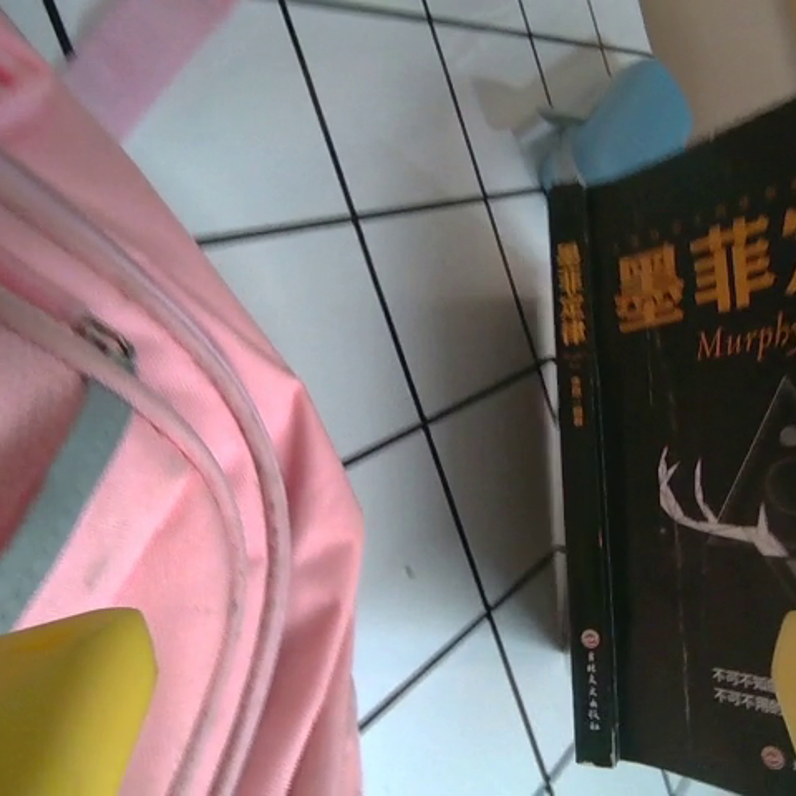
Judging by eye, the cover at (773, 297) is 0.192 meters from the camera.
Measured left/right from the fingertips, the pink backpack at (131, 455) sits 0.067 meters left.
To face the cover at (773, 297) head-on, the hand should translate 0.092 meters right and 0.014 meters up.
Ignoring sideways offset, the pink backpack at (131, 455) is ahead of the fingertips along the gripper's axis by 0.044 meters.
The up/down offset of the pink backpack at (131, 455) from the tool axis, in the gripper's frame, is 0.004 meters up.
